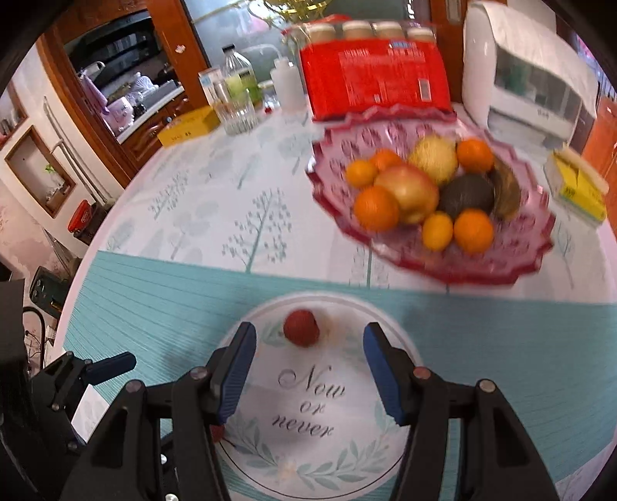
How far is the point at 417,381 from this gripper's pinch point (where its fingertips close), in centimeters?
7.0

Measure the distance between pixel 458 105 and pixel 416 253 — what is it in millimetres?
492

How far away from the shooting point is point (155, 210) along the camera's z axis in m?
0.361

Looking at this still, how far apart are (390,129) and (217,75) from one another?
537 mm

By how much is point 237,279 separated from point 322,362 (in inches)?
5.06

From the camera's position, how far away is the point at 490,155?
0.177 m

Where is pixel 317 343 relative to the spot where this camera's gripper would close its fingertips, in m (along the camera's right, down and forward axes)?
(0.007, 0.033, 0.072)

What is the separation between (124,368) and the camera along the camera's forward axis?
147 mm

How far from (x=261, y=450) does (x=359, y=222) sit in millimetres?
217

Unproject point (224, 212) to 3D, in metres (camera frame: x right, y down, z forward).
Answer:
(-0.120, -0.075, 0.311)

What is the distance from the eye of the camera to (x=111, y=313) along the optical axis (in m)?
0.264

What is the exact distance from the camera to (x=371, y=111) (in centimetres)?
26.3

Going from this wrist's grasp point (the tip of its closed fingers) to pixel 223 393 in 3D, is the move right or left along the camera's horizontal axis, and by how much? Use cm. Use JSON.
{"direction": "left", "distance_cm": 3.0}

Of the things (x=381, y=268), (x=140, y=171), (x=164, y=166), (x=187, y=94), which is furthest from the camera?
(x=187, y=94)

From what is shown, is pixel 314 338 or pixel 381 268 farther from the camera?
pixel 381 268

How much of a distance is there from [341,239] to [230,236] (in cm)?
13.9

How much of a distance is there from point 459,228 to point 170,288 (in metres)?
0.330

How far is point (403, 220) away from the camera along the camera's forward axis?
8.45 inches

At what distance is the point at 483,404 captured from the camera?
53mm

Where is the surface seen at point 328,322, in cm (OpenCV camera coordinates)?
(1.7, 5.2, 21.0)

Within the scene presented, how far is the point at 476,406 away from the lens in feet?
0.179

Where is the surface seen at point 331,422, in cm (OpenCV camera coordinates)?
(1.8, 13.1, 16.5)

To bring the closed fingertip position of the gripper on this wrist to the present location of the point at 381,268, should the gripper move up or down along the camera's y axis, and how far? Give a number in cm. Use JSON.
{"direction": "up", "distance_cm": 3.3}

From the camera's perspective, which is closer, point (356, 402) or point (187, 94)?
point (356, 402)

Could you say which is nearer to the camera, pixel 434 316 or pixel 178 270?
pixel 434 316

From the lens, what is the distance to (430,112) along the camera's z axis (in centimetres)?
25.1

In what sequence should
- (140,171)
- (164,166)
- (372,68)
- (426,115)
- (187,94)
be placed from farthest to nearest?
1. (187,94)
2. (140,171)
3. (164,166)
4. (372,68)
5. (426,115)
